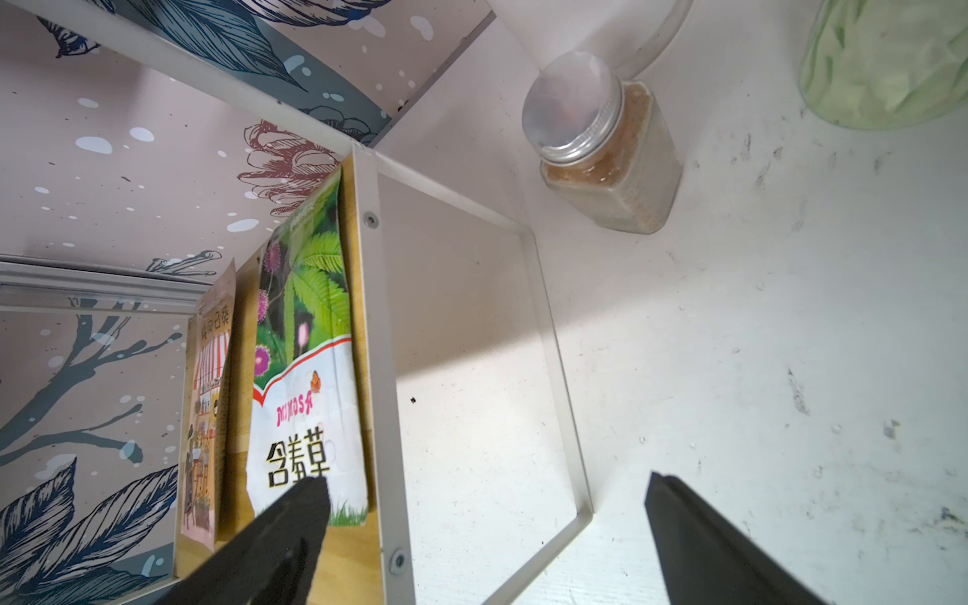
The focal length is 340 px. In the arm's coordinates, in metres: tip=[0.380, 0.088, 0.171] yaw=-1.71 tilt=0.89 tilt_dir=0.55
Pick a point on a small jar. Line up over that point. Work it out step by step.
Small jar: pixel (593, 122)
Spot straight below the gripper: (641, 423)
Error right in the picture ≈ 0.020 m (measured parallel to the ground, though from here the point appears left of the landing spot)
Error up in the picture ≈ 0.125 m
Picture right, in the arm's axes = (cos(yaw), sin(yaw)) = (cos(-1.71), sin(-1.71)) = (-0.139, -0.990)
Picture up, in the arm's axes = (-sin(yaw), cos(yaw)) = (0.990, -0.139)
Move = error right · picture right + error up · picture up = 0.020 · (-0.139, -0.990) + 0.125 · (0.990, -0.139) = (0.121, -0.037) m
New position = tip + move = (0.380, 0.088) + (0.121, -0.037) = (0.501, 0.051) m
Length of the move = √(0.121² + (-0.037)²) = 0.127 m
Lined up before the move (within 0.02 m)? 0.127 ≥ 0.02, so no
